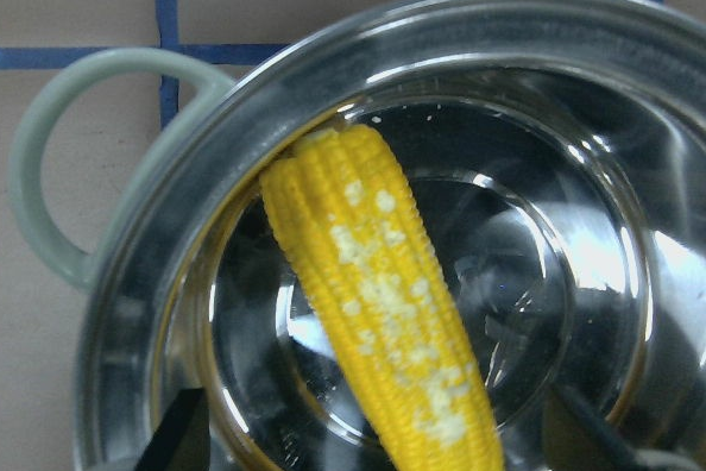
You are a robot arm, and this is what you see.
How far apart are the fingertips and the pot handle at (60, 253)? 96 millimetres.
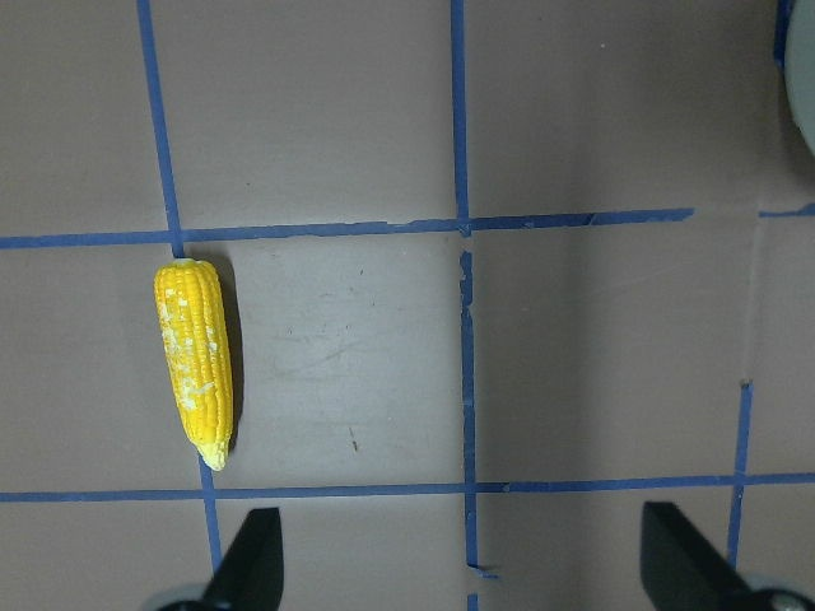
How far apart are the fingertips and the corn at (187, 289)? 345 millimetres.
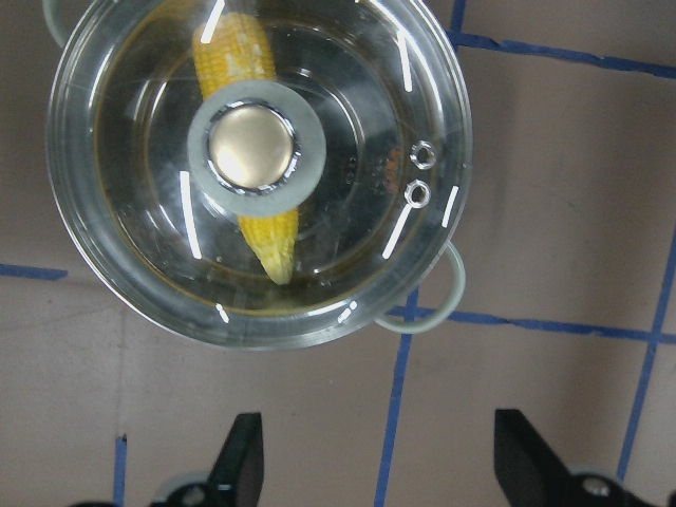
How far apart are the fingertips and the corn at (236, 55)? 244 millimetres.
